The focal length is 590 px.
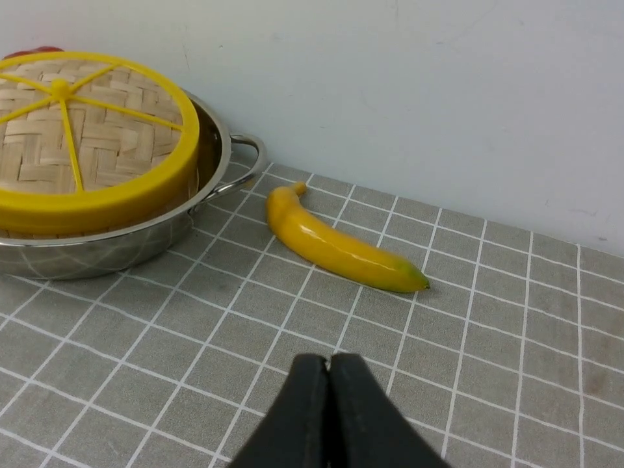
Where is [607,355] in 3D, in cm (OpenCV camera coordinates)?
(24.9, 10.2, 49.9)

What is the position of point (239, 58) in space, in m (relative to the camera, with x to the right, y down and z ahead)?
(-0.074, -0.180, 0.608)

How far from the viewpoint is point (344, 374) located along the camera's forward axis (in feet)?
0.343

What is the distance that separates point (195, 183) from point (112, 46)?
0.230 metres

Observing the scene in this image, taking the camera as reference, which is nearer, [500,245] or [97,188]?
[97,188]

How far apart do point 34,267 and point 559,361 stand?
16.64 inches

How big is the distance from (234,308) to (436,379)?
17.1 centimetres

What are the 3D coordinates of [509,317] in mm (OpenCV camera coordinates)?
(173, 73, 519)

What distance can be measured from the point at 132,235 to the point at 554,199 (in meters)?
0.413

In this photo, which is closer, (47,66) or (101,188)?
(101,188)

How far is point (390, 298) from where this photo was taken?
52.0 centimetres

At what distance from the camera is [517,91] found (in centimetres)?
54.4

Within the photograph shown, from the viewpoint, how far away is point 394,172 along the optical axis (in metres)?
0.637

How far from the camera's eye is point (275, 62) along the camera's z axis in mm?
598

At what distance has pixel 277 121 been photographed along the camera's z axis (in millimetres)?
641

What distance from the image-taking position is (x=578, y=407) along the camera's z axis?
454mm

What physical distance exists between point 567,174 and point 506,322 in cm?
17.1

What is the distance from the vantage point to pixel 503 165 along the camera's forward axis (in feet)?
1.950

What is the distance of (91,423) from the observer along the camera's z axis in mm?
396

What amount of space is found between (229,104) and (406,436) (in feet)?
1.956
